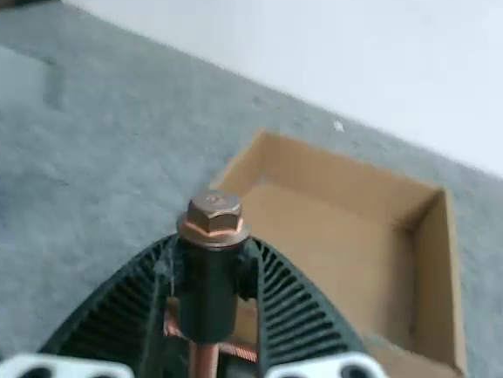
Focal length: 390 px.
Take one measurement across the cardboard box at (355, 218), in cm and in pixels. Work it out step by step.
True size: about 18.4 cm
Opposite edges: (275, 135), (462, 329)
Size in pixels = sqrt((462 - 275)^2 + (329 - 135)^2) = 269 px
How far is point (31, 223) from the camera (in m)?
0.275
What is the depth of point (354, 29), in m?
0.432
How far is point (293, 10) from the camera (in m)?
0.463
